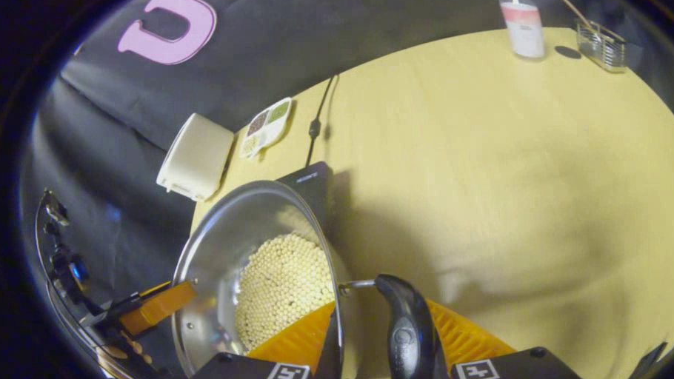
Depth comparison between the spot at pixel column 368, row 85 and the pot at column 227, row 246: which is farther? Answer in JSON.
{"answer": "spot at pixel column 368, row 85"}

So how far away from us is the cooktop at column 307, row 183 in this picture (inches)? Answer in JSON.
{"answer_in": 12.0}

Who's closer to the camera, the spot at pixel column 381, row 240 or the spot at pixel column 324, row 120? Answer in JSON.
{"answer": "spot at pixel column 381, row 240"}

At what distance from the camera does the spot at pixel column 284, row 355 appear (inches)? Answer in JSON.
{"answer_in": 3.0}

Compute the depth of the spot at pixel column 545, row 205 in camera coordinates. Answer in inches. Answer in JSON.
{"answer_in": 7.0}

